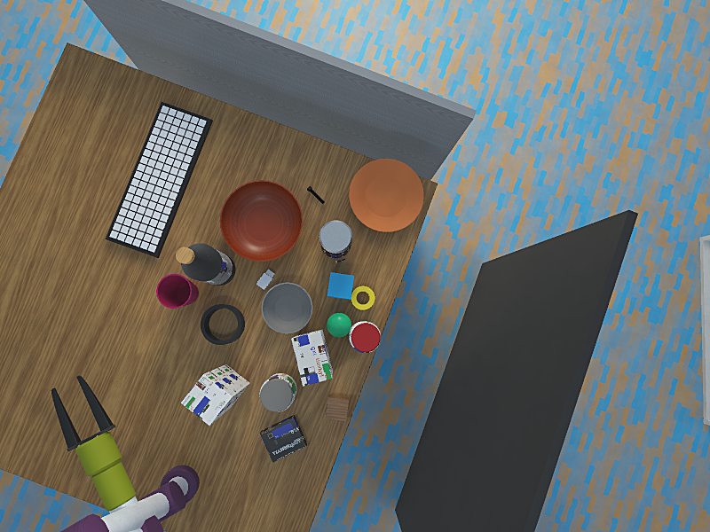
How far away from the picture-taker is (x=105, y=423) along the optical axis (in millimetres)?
978

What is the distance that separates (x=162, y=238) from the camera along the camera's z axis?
1.26 meters

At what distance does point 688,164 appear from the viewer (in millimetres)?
2200

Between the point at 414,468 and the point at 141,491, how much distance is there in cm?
105.1

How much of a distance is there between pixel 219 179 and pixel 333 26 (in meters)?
1.22

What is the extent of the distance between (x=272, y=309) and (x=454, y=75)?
4.674 feet

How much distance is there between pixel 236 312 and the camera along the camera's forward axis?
1.22 meters

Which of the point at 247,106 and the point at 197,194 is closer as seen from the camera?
the point at 197,194

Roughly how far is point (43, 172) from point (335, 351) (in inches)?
32.17

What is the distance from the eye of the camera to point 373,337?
1.17 metres

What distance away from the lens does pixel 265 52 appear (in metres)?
1.24

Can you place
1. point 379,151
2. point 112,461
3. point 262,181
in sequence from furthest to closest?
point 379,151, point 262,181, point 112,461

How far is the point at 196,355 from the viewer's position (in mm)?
1253

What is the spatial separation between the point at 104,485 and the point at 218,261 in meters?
0.46

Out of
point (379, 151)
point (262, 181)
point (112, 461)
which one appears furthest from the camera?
point (379, 151)

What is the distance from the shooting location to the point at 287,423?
121.6 cm

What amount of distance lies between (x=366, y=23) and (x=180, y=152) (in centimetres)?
126.5

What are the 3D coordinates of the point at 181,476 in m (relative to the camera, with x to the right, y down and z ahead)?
(-0.386, 0.469, 1.192)

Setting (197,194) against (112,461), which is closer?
(112,461)

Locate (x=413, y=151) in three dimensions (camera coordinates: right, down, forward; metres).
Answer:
(0.164, -0.324, 1.508)

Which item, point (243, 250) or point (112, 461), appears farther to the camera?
point (243, 250)

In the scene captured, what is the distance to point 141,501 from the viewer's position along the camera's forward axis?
98.9cm

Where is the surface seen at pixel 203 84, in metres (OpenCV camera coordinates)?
(-0.457, -0.548, 1.616)
